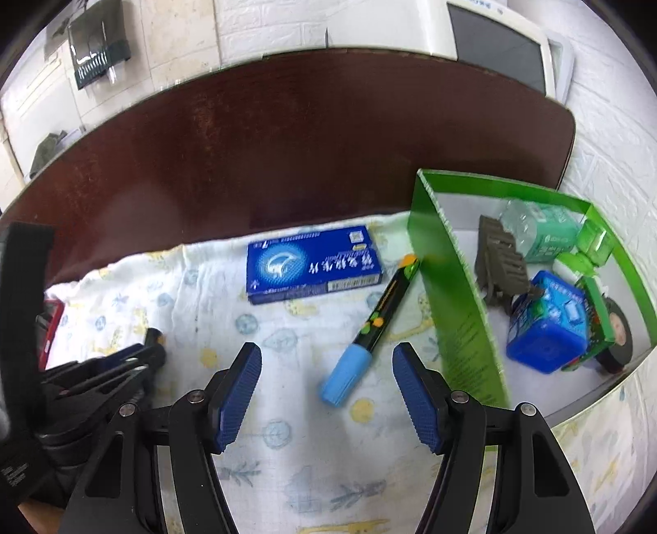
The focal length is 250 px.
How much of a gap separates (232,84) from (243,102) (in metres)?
0.01

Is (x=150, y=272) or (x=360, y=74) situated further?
(x=150, y=272)

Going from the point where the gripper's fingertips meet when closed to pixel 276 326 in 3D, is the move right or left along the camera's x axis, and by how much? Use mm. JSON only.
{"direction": "left", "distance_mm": 37}

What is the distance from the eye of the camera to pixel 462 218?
7.95 inches

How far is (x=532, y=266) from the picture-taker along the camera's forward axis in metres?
0.18

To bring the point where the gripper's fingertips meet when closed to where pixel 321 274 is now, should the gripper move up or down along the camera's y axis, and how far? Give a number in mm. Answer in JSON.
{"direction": "up", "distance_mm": 41}

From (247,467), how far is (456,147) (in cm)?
25.3

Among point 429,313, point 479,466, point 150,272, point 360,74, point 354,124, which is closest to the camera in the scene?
point 479,466

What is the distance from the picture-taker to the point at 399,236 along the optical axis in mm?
210

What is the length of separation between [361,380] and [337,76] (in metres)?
0.18

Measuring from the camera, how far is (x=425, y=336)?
160 millimetres

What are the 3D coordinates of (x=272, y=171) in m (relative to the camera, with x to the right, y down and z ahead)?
(-0.036, -0.073, 0.154)

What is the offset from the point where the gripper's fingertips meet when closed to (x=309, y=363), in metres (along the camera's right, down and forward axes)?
(-0.013, 0.016, 0.027)

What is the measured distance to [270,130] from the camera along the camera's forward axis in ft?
0.43

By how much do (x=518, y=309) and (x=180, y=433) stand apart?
20.4 cm

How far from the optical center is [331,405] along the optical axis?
0.14 m

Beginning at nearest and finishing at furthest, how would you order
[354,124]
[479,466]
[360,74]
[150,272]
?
1. [479,466]
2. [360,74]
3. [354,124]
4. [150,272]

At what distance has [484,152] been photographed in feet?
0.49

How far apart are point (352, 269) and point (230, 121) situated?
0.13 m

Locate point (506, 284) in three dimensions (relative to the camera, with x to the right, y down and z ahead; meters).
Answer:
(0.118, 0.003, 0.136)

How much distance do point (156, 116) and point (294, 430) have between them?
0.21 m

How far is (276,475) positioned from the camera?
11.3 centimetres

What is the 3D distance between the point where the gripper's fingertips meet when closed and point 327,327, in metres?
0.04

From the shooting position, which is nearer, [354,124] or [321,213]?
[354,124]

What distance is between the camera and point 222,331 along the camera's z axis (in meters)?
0.17

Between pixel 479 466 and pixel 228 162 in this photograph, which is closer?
pixel 479 466

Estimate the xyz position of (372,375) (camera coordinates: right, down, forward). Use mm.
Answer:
(28, 59, 149)
